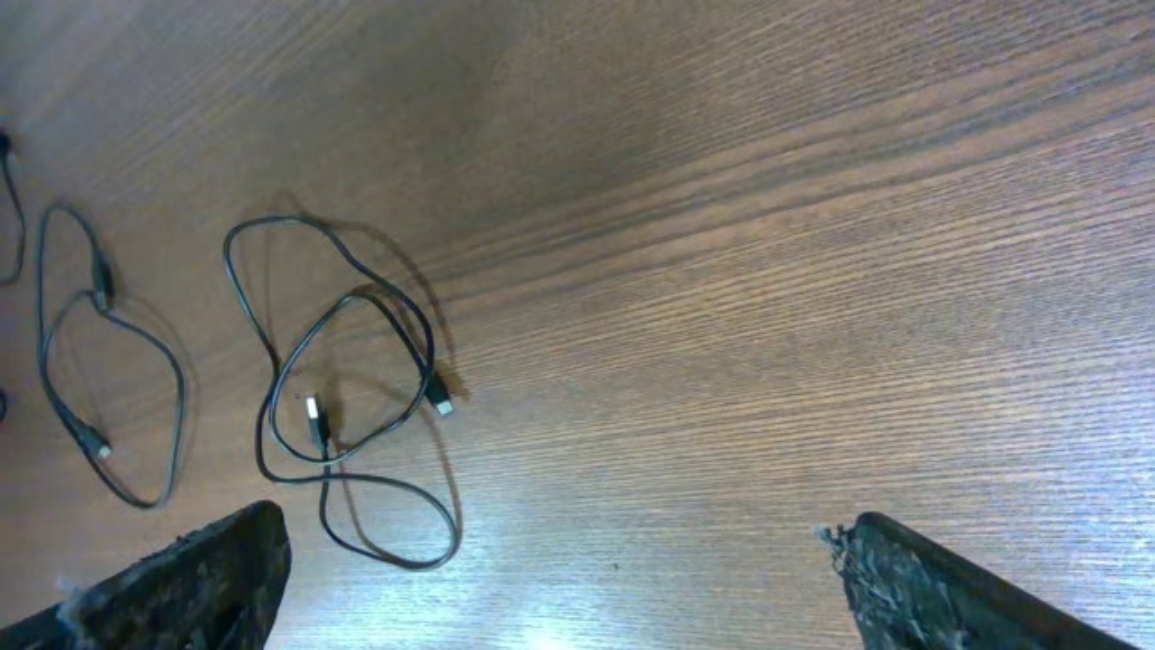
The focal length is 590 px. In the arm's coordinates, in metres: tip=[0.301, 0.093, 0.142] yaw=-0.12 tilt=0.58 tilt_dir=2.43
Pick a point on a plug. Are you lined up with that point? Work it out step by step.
Plug: pixel (439, 398)
Where the gripper would land: (760, 373)
Offset right in the picture ≈ -0.163 m
Offset up in the picture ≈ -0.030 m
Picture right, in the arm's axes = (cos(yaw), sin(yaw)) = (cos(-0.12), sin(-0.12)) = (0.993, -0.120)
Picture up, in the arm's axes = (-sin(yaw), cos(yaw)) = (0.120, 0.993)
Move = offset right × picture right + offset up × picture up = -0.163 × (0.993, -0.120) + (-0.030) × (0.120, 0.993) = (-0.165, -0.010) m
New position = tip + move = (0.301, 0.093) + (-0.165, -0.010) = (0.136, 0.083) m
Distance to move = √((-0.165)² + (-0.010)²) = 0.165 m
Lined up (within 0.02 m)? 0.165 ≥ 0.02, so no
